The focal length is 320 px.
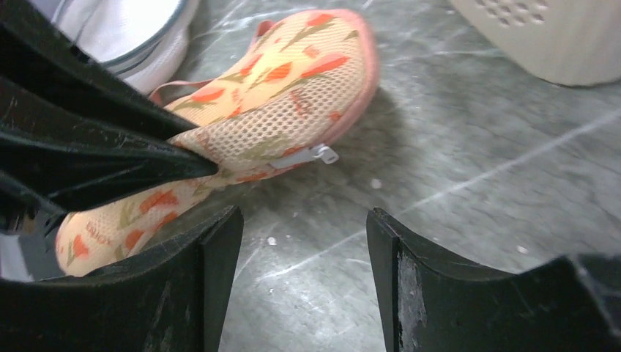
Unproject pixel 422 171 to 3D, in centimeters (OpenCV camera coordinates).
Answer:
(7.4, -0.2, 22.1)

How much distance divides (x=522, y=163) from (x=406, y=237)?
0.467 feet

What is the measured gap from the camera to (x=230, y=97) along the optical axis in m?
0.240

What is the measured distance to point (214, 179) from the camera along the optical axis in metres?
0.190

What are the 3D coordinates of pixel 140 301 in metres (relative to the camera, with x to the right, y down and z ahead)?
(-0.036, 0.026, 0.065)

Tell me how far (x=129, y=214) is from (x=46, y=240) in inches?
10.65

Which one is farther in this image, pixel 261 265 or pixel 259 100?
pixel 261 265

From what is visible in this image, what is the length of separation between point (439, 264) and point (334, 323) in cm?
16.3

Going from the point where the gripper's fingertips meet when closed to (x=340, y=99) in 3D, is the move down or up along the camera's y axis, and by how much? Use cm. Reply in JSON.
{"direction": "up", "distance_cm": 5.6}

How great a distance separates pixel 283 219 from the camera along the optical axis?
256mm

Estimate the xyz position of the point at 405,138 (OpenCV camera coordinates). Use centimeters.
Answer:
(6.5, -2.6, 23.2)

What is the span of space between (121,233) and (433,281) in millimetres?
209

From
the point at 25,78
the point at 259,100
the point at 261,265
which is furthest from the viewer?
the point at 261,265

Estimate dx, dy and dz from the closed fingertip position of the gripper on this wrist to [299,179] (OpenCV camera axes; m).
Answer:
(-0.008, -0.015, 0.110)

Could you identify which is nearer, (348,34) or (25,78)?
(25,78)

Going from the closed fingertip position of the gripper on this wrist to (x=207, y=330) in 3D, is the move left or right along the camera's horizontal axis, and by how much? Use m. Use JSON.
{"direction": "left", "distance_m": 0.029}

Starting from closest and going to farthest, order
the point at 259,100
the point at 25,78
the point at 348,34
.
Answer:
the point at 25,78 → the point at 348,34 → the point at 259,100

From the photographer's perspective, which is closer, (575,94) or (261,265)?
(575,94)

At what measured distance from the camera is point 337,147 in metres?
0.253

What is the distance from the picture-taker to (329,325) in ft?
0.721

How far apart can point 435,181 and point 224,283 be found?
154 mm

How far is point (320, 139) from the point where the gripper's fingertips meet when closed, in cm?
3.8

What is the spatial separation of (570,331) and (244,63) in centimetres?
24.3

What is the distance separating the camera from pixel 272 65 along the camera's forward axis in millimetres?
219

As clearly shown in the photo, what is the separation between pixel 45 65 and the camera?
12.3 cm

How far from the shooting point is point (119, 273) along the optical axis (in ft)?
0.233

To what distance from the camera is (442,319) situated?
0.201ft
